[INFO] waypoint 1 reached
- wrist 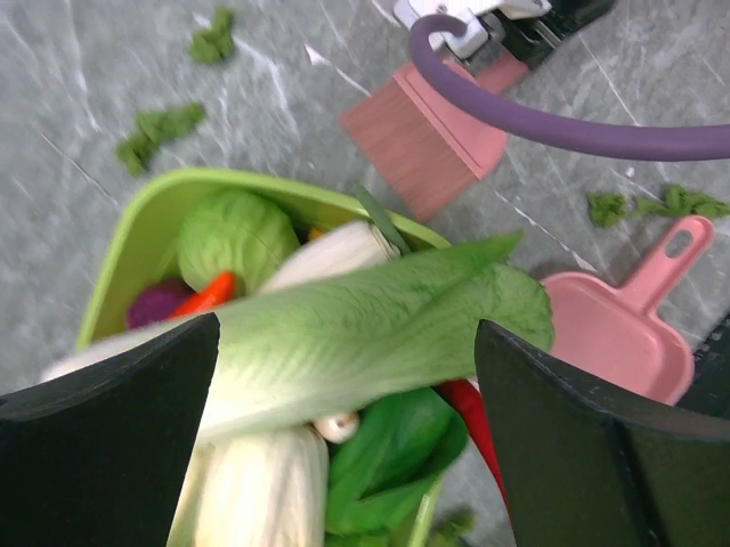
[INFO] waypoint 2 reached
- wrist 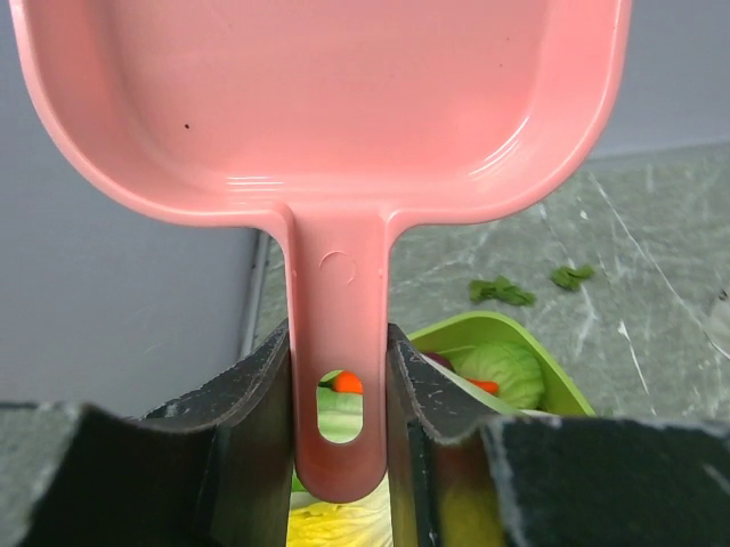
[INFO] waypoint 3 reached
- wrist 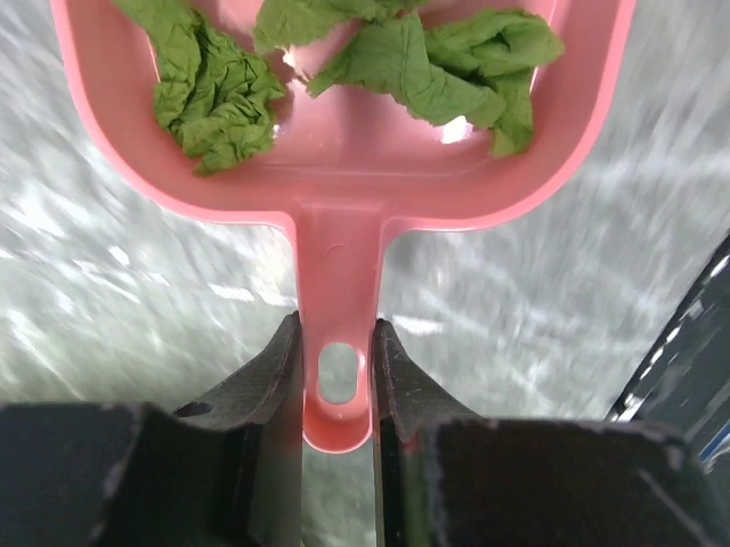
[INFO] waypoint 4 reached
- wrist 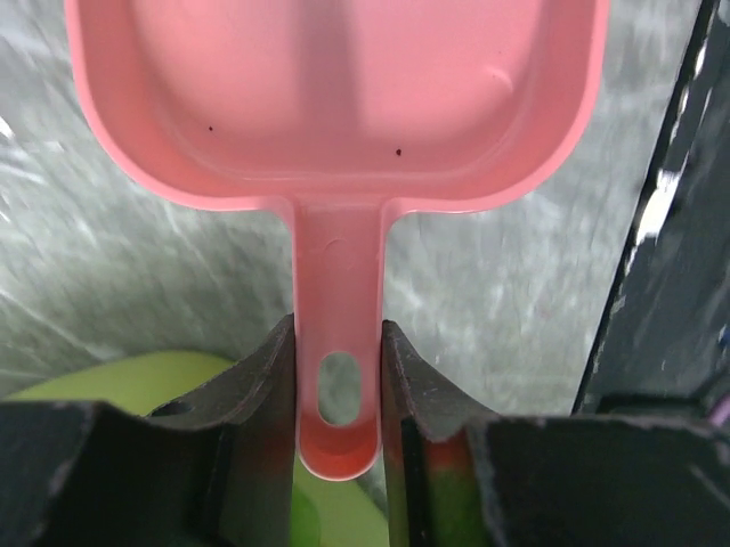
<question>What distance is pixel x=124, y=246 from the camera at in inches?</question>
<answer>8.0 inches</answer>
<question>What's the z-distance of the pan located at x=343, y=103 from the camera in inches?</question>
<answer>5.7 inches</answer>
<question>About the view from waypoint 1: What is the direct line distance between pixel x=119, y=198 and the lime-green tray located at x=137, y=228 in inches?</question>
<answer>4.1 inches</answer>
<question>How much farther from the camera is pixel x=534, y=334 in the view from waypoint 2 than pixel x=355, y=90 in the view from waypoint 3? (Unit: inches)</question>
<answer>17.5 inches</answer>
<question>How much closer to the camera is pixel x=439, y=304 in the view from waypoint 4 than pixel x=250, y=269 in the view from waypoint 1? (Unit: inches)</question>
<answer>3.8 inches</answer>
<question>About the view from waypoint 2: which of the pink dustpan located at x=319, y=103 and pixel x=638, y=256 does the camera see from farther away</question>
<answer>pixel x=638, y=256</answer>
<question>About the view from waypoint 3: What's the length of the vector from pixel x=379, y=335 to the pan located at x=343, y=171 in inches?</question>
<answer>2.4 inches</answer>
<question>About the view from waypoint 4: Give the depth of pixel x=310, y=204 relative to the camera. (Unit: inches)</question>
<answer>4.8 inches</answer>
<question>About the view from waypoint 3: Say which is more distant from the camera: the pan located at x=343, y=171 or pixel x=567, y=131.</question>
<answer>the pan located at x=343, y=171</answer>
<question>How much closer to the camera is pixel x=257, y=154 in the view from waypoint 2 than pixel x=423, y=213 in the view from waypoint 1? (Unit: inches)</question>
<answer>10.2 inches</answer>
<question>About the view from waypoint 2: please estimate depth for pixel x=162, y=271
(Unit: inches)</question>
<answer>20.3 inches</answer>
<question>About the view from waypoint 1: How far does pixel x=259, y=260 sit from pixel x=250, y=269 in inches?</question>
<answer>0.4 inches</answer>
